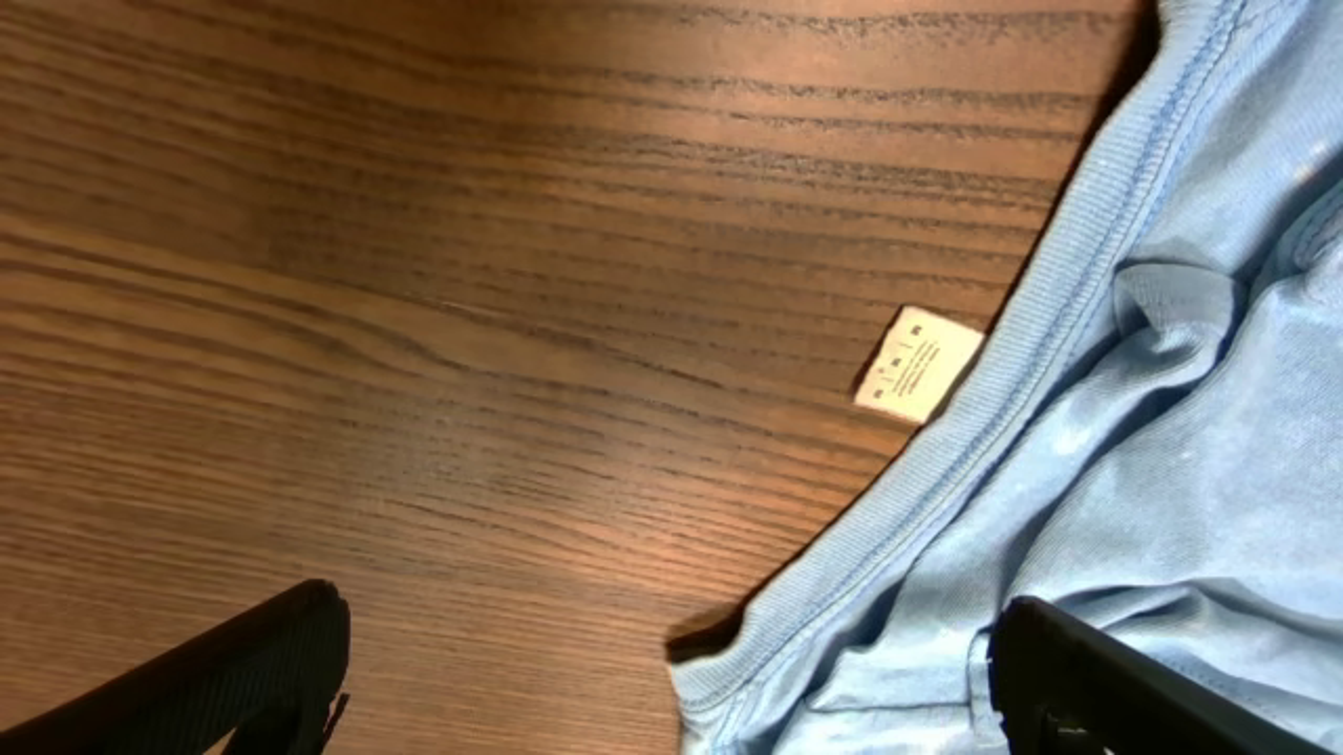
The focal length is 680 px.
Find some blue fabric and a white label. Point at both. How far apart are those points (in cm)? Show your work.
Blue fabric: at (1117, 485), depth: about 16.9 cm
White label: at (930, 344), depth: about 16.1 cm
Offset across the image: about 6.1 cm
Depth offset = 16.9 - 16.1 = 0.8 cm
Total distance = sqrt(offset across the image^2 + depth offset^2) = sqrt(6.1^2 + 0.8^2) = 6.2 cm
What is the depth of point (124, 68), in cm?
12.4
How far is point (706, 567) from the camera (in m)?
0.188
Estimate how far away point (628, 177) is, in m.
0.139
